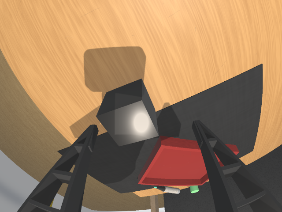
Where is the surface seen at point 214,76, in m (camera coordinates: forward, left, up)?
(0.158, -0.097, 0.039)

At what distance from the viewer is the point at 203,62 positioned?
0.485 ft

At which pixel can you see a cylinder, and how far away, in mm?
[194,189], 317 mm

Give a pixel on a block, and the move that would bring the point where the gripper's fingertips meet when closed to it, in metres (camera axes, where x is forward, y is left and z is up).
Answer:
[128,114], offset (0.024, 0.015, 0.008)

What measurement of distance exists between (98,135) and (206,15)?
9.16 inches

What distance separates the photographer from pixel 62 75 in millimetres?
157

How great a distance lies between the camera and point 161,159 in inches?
9.88

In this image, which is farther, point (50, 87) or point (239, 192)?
point (239, 192)

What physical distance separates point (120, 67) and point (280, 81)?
11.19 inches

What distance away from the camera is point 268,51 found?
128 millimetres

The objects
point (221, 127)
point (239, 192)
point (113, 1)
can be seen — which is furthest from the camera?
point (239, 192)

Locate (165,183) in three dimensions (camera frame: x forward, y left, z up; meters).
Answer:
(0.292, -0.060, -0.191)

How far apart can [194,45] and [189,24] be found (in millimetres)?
25

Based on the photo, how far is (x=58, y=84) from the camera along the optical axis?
0.541ft

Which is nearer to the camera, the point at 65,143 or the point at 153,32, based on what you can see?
the point at 153,32

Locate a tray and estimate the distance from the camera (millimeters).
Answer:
(176, 163), 263 millimeters

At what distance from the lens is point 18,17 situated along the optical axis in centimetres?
10.2

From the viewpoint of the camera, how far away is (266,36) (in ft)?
0.38

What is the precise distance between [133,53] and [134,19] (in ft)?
0.12

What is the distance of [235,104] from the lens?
181 mm

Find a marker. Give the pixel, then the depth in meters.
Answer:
[168, 189], 0.329 meters
